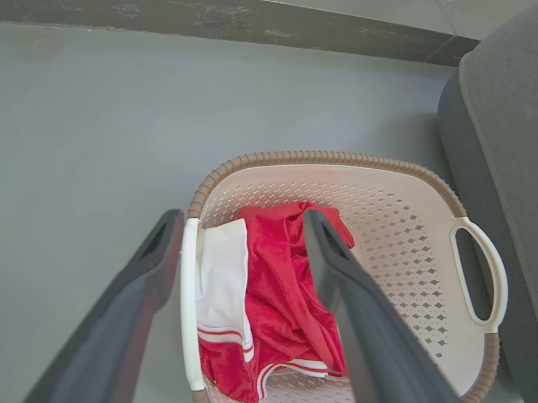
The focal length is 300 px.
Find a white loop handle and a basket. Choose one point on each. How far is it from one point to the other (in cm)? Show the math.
White loop handle: at (463, 223), depth ≈ 30.9 cm
Basket: at (402, 210), depth ≈ 35.6 cm
Offset across the image ≈ 4.1 cm
Depth offset = 35.6 - 30.9 = 4.7 cm
Total distance = √(offset across the image² + depth offset²) = √(4.1² + 4.7²) = 6.2 cm
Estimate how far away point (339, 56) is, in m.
0.55
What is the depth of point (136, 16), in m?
0.41
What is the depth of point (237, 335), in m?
0.28
